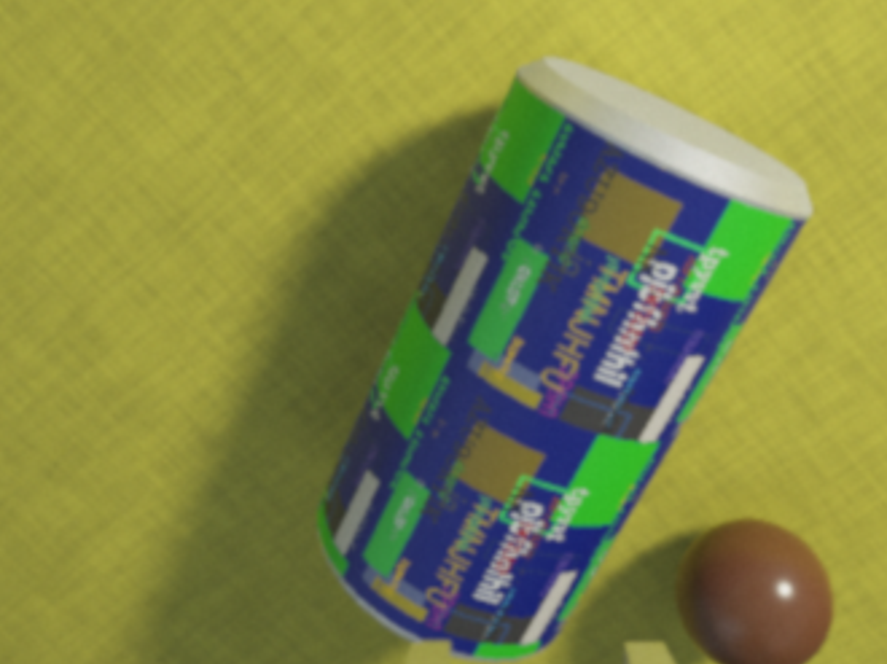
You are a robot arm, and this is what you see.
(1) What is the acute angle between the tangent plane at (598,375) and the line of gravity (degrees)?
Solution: 86 degrees
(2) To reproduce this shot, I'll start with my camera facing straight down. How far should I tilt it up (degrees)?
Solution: 24 degrees
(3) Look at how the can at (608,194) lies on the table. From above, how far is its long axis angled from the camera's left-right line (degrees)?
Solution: 66 degrees
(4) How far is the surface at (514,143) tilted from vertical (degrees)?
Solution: 27 degrees
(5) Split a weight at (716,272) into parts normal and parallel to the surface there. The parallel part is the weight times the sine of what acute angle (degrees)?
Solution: 24 degrees
